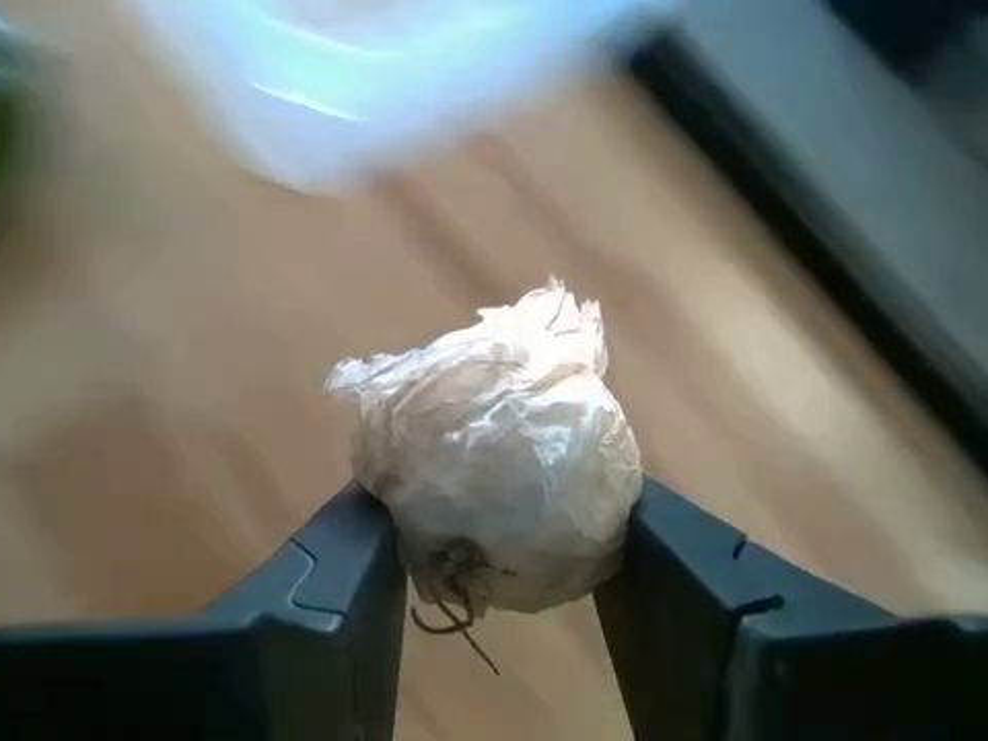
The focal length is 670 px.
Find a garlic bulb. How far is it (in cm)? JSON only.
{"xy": [499, 464], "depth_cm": 8.0}
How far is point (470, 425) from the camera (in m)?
0.083
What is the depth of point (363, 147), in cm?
23.1
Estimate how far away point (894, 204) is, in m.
0.328
